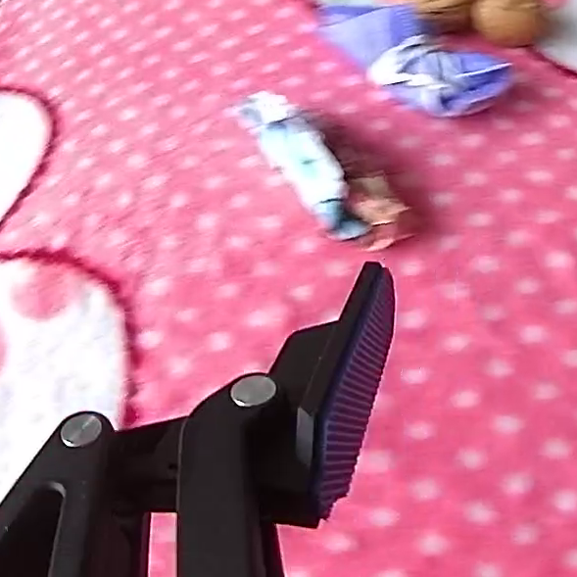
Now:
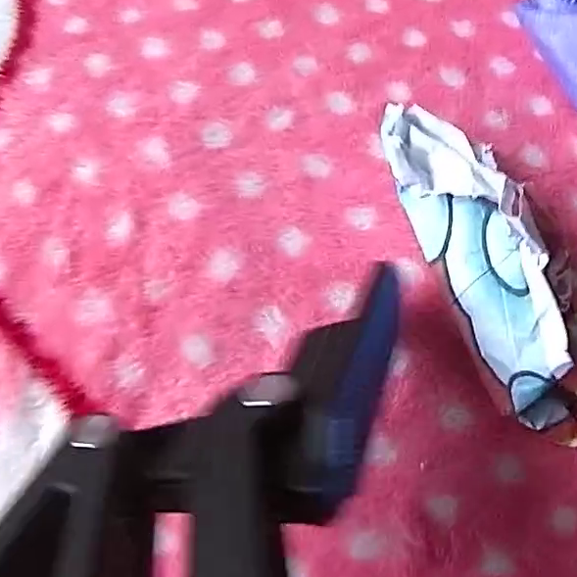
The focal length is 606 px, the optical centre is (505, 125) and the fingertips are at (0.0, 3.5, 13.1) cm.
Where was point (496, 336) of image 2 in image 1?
[303, 187]
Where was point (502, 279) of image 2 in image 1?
[302, 158]
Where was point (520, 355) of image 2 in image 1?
[318, 192]
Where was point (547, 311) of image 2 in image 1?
[323, 163]
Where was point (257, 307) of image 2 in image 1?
[199, 215]
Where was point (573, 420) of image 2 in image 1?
[372, 232]
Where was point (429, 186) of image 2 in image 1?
[264, 125]
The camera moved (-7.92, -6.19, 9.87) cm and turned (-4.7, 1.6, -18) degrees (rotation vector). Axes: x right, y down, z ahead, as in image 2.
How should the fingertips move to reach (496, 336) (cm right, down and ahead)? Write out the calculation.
Same point in image 1: (303, 187)
Lens distortion: small
Corrected for the turn = (303, 187) rotated by (4.7, -1.6, 18) degrees = (283, 70)
Disparity in y = 70 - 336 = -266 px
Pixels from centre = 70 - 125 = -55 px
Depth = (focal length × move down - pixels from centre × move ahead) / disparity = (606 × (-6.19) - (-55) × 9.87) / (-266) = (-3751.14 - (-542.85)) / (-266) = -3208.29 / (-266) = 12.1 cm
Right of the camera ≈ -0.2 cm
Down from the camera ≈ 4.4 cm
From the fingertips = (right, down, depth) - fingertips = (-0.2, 4.4, 12.1) - (0.0, 3.5, 13.1) = (-0.2, 0.9, -1.0) cm
Between the fingers? yes
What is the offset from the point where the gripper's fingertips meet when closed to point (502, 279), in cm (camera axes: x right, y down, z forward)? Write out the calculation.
Same point in image 1: (302, 158)
Lens distortion: small
Corrected for the turn = (302, 158) rotated by (4.7, -1.6, 18) degrees = (290, 41)
Disparity in y = 41 - 279 = -238 px
Pixels from centre = 41 - 125 = -84 px
Depth = (focal length × move down - pixels from centre × move ahead) / disparity = (606 × (-6.19) - (-84) × 9.87) / (-238) = (-3751.14 - (-829.08)) / (-238) = -2922.06 / (-238) = 12.3 cm
Right of the camera = (x - centre x) × depth / focal length = (502 - 505) × 12.3 / 606 = -0.1 cm
Down from the camera = (y - centre y) × depth / focal length = (279 - 125) × 12.3 / 606 = 3.1 cm
From the fingertips = (right, down, depth) - fingertips = (-0.1, 3.1, 12.3) - (0.0, 3.5, 13.1) = (-0.1, -0.4, -0.8) cm
Between the fingers? yes
